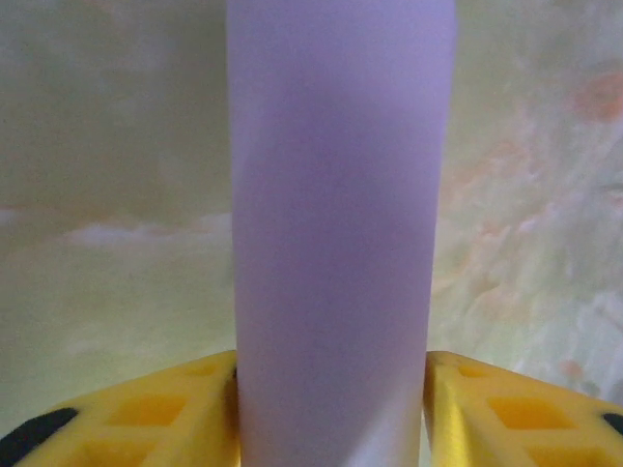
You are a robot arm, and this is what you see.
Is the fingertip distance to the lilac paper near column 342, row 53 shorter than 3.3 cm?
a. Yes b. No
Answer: b
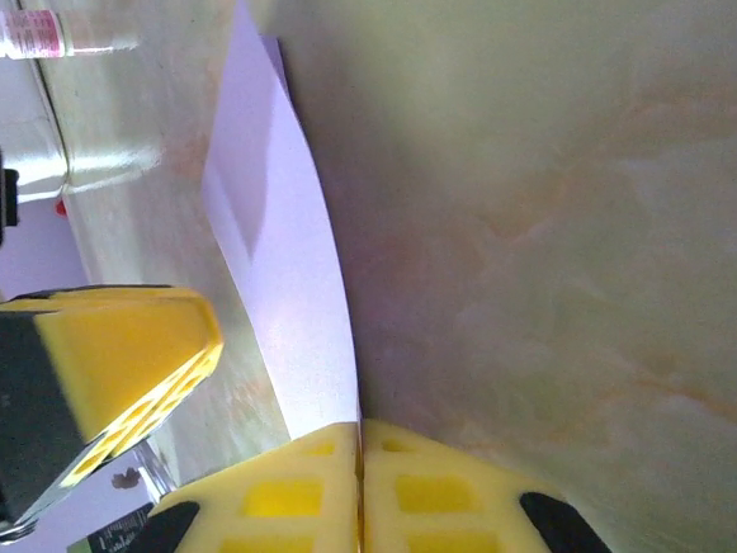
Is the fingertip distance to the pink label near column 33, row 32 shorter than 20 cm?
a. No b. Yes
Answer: a
